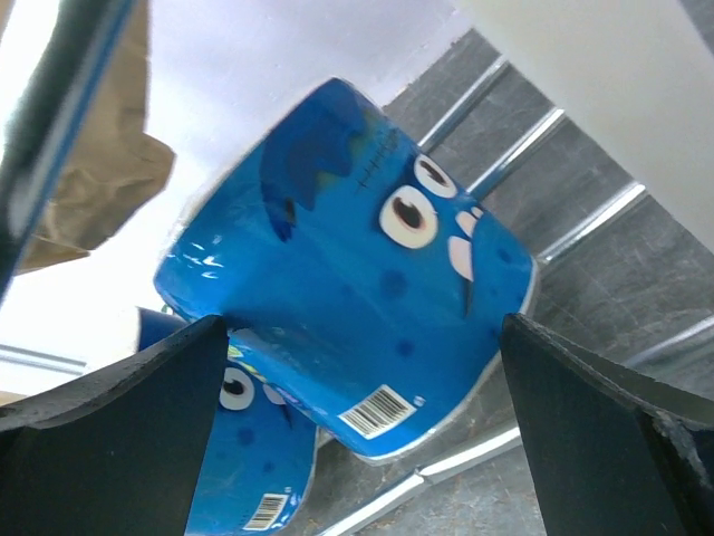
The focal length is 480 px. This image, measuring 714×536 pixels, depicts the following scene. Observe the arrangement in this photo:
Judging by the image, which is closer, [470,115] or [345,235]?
[345,235]

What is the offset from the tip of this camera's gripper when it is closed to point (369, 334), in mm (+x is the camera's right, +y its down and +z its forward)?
(2, 3, 1)

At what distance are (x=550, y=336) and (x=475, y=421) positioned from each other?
0.11m

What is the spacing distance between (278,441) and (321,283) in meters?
0.13

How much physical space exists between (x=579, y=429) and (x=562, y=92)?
0.07 meters

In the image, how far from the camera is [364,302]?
14.8 cm

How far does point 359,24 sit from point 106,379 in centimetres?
34.0

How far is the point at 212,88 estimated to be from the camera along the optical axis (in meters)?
0.41

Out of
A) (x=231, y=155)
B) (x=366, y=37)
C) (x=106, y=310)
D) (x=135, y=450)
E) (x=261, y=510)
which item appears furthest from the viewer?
(x=106, y=310)

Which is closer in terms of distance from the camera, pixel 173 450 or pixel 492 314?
pixel 173 450

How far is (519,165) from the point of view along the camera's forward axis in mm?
250

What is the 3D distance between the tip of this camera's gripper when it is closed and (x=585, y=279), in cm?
10.6

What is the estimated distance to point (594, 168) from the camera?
214 mm

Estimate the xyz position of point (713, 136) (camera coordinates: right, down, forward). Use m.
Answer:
(0.052, -0.019, 0.069)

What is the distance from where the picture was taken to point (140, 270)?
2.133ft

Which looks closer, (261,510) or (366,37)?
(261,510)

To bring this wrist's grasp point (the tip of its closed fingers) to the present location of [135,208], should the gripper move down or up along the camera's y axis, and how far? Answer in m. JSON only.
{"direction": "up", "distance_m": 0.030}

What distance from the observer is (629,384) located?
0.09m

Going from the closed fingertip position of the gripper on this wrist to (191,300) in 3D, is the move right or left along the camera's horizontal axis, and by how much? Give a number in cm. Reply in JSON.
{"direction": "left", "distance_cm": 5.5}

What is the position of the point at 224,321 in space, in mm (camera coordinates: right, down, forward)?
(-40, 16, 146)

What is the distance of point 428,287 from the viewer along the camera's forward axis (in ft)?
0.50

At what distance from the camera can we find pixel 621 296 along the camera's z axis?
18.4 centimetres

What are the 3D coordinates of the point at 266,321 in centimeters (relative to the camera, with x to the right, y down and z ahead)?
(-2.8, 1.6, 15.0)

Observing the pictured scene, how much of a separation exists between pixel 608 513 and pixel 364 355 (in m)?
0.08

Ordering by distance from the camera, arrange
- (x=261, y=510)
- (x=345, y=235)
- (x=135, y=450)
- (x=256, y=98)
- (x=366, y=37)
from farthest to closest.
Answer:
1. (x=256, y=98)
2. (x=366, y=37)
3. (x=261, y=510)
4. (x=345, y=235)
5. (x=135, y=450)

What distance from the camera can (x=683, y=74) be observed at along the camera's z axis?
2.38 inches

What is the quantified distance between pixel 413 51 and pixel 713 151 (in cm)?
33.6
